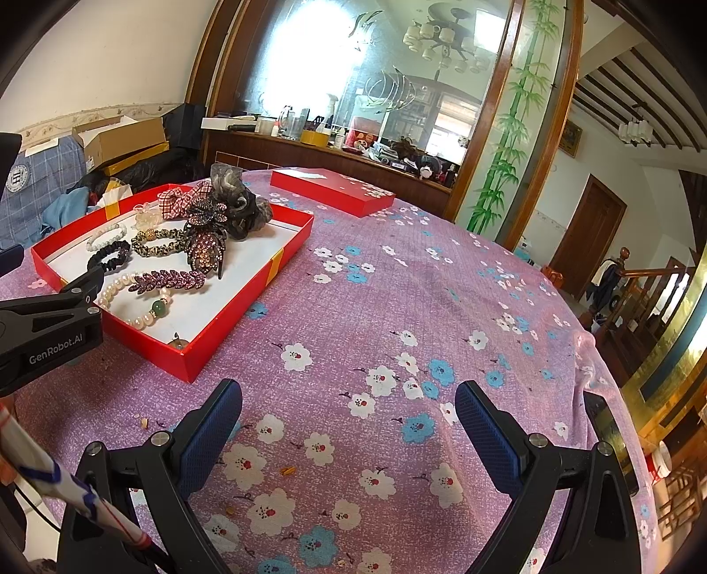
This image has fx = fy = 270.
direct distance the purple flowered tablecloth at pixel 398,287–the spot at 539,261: 4.47 m
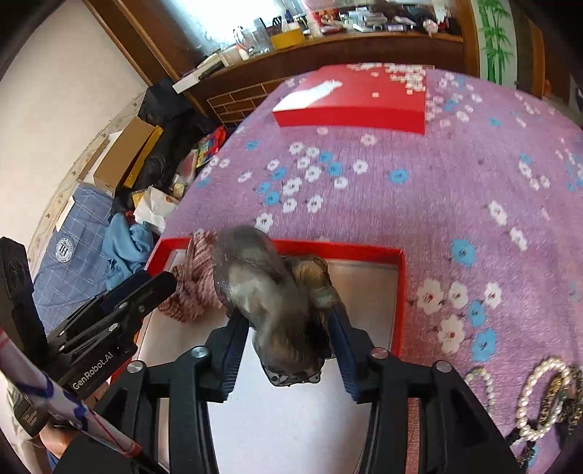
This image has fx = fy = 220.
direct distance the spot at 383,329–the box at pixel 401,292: 0.03 m
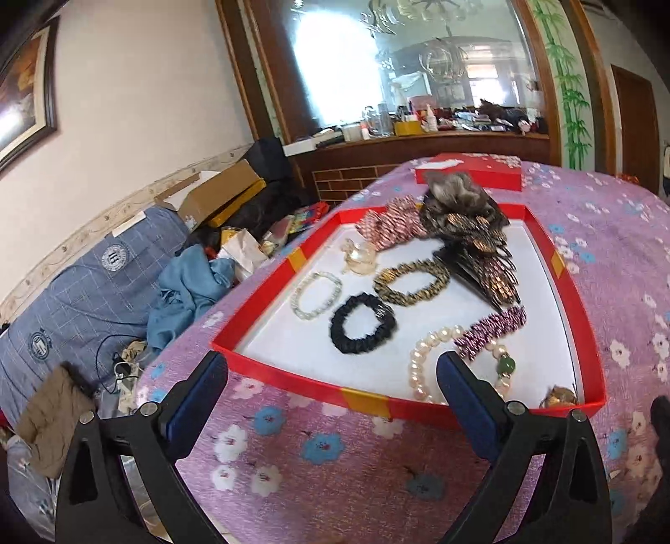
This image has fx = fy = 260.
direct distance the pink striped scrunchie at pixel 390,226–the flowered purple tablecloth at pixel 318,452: 0.23 m
